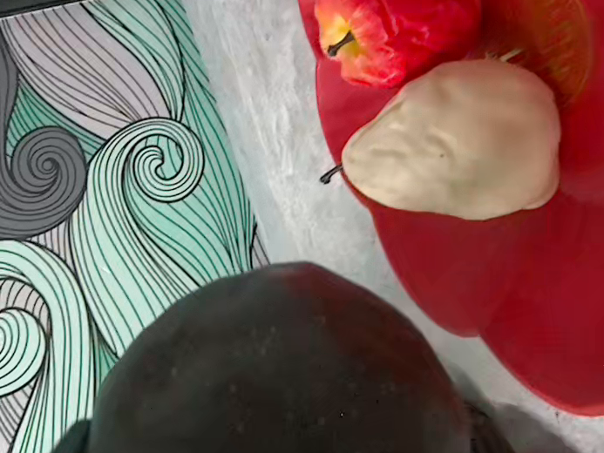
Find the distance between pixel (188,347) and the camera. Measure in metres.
0.083 m

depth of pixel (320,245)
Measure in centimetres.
57.4 cm

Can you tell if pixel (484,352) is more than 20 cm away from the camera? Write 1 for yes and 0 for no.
1

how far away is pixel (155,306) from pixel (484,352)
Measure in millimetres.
495 mm

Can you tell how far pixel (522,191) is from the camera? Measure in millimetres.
233 mm

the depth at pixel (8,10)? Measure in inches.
29.4 in

